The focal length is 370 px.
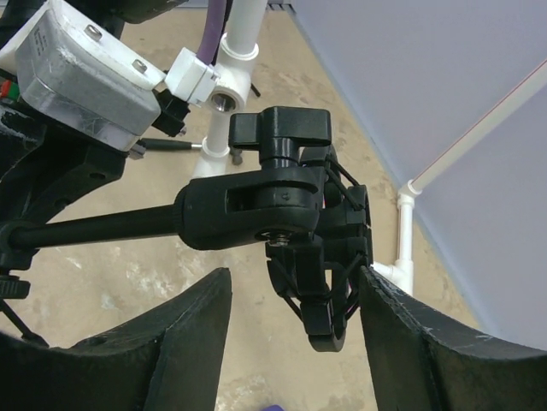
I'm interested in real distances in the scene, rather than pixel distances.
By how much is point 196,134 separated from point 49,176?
476mm

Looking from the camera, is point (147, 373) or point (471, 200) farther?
point (471, 200)

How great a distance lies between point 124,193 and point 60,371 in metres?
0.57

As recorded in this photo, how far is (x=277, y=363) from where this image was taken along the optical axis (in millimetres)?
526

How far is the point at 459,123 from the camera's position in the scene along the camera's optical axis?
0.62 m

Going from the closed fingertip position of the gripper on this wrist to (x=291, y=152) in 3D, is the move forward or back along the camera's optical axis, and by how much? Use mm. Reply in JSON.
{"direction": "back", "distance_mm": 50}

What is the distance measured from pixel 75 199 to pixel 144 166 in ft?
1.33

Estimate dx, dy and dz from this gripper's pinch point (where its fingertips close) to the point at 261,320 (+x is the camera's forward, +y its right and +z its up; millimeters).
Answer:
(401, -26, -142)

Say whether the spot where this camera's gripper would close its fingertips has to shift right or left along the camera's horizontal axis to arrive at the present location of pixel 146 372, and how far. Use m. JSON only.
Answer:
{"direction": "left", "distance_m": 0.031}

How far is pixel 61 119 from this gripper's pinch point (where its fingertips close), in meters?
0.11

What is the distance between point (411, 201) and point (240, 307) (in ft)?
1.28

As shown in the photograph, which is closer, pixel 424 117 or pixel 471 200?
pixel 471 200

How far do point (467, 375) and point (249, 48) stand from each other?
12.36 inches

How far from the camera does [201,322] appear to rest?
0.10 metres

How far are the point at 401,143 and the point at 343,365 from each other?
44.9 centimetres

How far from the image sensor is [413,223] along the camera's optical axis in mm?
727

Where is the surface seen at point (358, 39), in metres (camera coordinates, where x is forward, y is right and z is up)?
(0.779, 0.181, 0.351)

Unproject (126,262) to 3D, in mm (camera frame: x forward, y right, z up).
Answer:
(532, -204, -80)

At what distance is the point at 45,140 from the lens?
196mm

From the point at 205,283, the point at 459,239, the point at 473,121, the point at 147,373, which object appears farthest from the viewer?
the point at 459,239

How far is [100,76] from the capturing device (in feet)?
0.45

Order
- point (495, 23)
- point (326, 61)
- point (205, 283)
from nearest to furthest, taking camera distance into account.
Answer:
1. point (205, 283)
2. point (495, 23)
3. point (326, 61)

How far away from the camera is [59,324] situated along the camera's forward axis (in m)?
0.47

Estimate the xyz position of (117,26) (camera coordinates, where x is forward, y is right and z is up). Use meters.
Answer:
(0.212, -0.086, 0.099)

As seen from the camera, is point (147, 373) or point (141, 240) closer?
point (147, 373)

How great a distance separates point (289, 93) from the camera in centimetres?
78.8

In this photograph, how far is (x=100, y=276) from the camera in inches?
20.19
